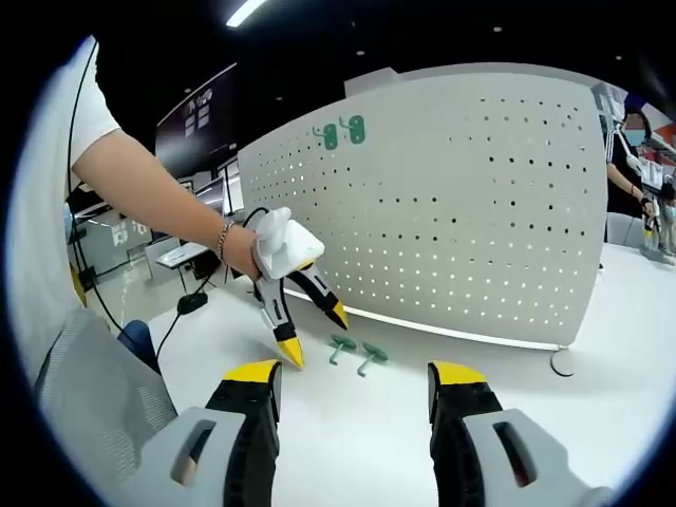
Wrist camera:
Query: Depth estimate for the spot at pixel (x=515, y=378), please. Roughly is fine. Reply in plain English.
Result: Around 198 mm.
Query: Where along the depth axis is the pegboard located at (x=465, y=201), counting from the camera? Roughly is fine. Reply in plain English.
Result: Roughly 244 mm.
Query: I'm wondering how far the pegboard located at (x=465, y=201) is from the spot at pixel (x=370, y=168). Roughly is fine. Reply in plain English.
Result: That's roughly 141 mm.
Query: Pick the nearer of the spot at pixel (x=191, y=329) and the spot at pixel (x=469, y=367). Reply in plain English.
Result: It's the spot at pixel (x=469, y=367).
